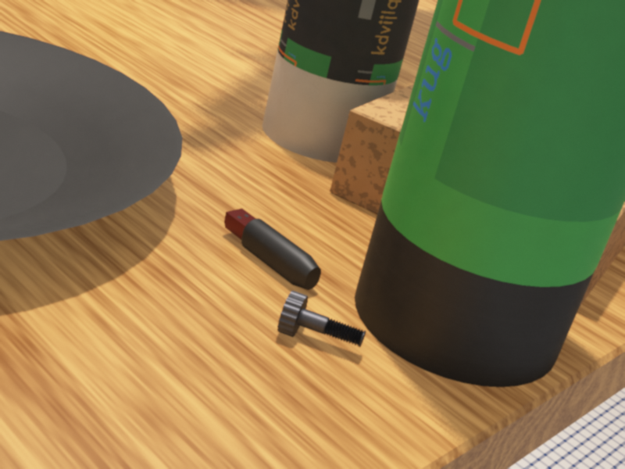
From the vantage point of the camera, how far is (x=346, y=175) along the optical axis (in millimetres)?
391

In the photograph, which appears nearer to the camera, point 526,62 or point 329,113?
point 526,62

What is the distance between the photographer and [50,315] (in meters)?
0.279

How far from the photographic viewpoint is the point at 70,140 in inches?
14.76

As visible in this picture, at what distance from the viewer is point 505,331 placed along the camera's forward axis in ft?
0.935

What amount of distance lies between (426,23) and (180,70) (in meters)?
0.278

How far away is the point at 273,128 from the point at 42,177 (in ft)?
0.414

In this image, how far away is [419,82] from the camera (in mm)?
280

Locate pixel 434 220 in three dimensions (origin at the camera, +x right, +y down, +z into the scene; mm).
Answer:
(38, -4, 277)

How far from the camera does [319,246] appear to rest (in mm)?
354

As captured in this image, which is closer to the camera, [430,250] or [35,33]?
[430,250]

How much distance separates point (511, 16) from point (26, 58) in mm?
249

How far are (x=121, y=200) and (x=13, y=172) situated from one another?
0.211 ft

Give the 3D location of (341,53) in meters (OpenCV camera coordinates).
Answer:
(0.013, -0.081, 0.403)

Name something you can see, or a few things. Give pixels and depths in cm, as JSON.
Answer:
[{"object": "bolt", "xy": [314, 321], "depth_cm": 29.1}]

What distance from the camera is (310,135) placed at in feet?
1.388

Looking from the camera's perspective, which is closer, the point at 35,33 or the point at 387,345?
the point at 387,345

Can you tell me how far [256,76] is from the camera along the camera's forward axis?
1.680 feet
